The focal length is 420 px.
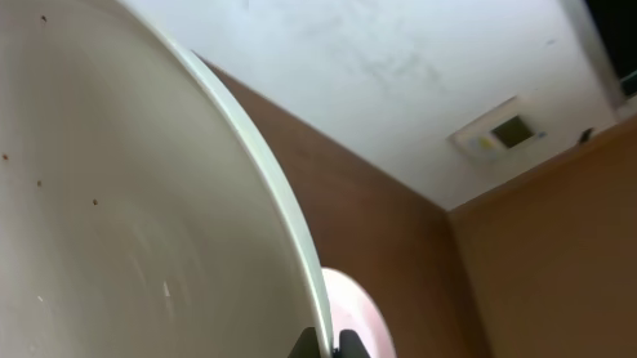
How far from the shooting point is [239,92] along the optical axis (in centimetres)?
57.5

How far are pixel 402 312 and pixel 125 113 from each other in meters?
0.550

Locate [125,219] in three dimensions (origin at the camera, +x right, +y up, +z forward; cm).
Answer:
(-5.9, -1.3, 12.9)

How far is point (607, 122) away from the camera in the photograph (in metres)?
0.762

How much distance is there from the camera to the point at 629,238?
683 millimetres

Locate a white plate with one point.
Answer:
(87, 224)

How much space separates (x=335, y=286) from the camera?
49.0 cm

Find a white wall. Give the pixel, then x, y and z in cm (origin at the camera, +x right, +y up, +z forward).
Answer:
[344,44], at (3.5, 17.7, 55.8)

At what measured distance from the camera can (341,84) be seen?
0.612 m

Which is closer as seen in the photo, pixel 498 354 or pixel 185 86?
pixel 185 86

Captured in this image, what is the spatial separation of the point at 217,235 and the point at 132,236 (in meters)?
0.034

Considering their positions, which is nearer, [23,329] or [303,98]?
[23,329]

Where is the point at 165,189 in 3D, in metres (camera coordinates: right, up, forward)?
(-0.043, -0.003, 0.120)

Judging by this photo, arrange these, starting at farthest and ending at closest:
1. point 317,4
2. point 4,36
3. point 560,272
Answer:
point 560,272 → point 317,4 → point 4,36

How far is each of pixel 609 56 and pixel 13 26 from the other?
74.8 cm

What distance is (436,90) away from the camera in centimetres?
64.7

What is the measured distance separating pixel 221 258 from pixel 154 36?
6.0cm

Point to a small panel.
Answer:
[506,130]

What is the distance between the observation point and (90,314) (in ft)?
0.461

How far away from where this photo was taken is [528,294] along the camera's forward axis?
76.4 cm
